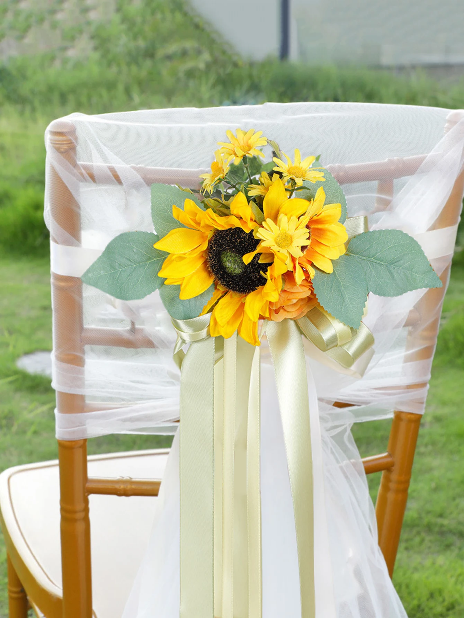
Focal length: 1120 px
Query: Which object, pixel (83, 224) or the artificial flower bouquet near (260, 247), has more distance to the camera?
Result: Pixel (83, 224).
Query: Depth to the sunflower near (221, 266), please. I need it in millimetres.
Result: Around 1035 mm.
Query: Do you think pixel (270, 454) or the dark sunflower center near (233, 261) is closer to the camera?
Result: The dark sunflower center near (233, 261).
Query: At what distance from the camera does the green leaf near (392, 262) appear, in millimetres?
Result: Around 1084 mm.
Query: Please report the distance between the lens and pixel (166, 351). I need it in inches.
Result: Around 48.9 in.
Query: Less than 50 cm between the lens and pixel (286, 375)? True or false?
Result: False.
